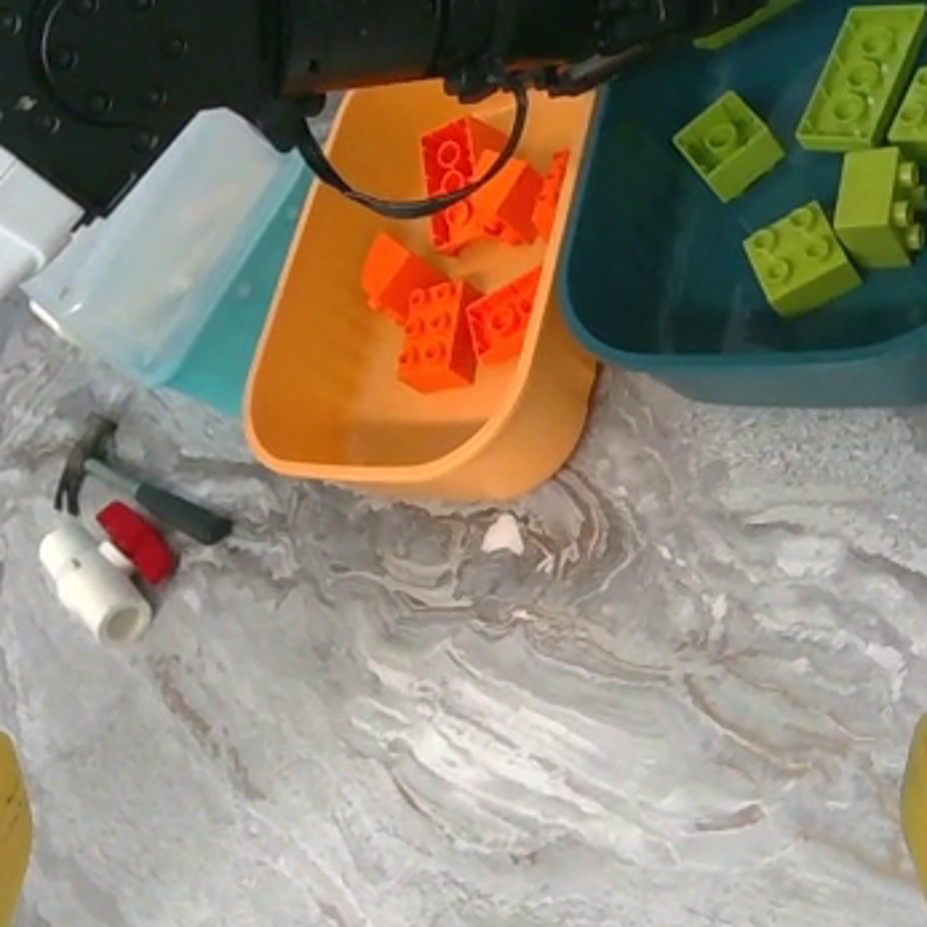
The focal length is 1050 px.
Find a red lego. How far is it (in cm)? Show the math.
Position in the image: (439, 361)
Endpoints: (438, 287), (438, 391)
Apparent span = 391 - 287 = 104 px
Physical span ~ 5.0 cm
Depth = focal length * physical span / apparent span = 1050 * 5.0 / 104 = 50.5 cm
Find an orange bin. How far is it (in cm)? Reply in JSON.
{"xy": [332, 415], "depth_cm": 51.9}
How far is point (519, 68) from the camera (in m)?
0.326
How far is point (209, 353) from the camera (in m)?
0.540
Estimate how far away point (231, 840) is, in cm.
46.8
